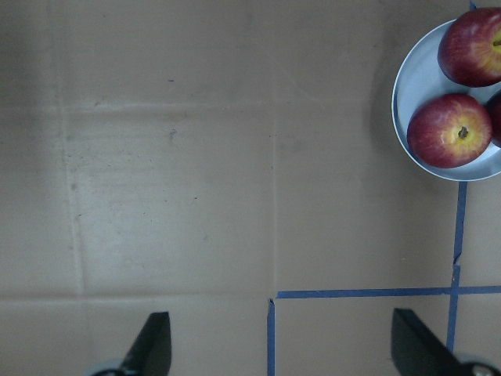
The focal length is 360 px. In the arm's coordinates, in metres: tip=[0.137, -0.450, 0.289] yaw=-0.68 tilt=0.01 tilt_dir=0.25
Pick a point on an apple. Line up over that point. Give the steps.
Apple: at (449, 131)
Going straight down, the gripper lands at: (261, 214)
Offset right in the picture ≈ 0.189 m
Offset up in the picture ≈ 0.094 m
Picture right, in the arm's axes = (cos(yaw), sin(yaw)) = (cos(-0.68), sin(-0.68)) = (0.778, -0.629)
Picture up, in the arm's axes = (-sin(yaw), cos(yaw)) = (0.629, 0.778)
Move = offset right × picture right + offset up × picture up = 0.189 × (0.778, -0.629) + 0.094 × (0.629, 0.778) = (0.206, -0.046) m
New position = tip + move = (0.137, -0.450) + (0.206, -0.046) = (0.343, -0.496) m
Distance to move = √(0.206² + (-0.046)²) = 0.211 m
Lined up already (within 0.02 m)? 0.211 ≥ 0.02, so no
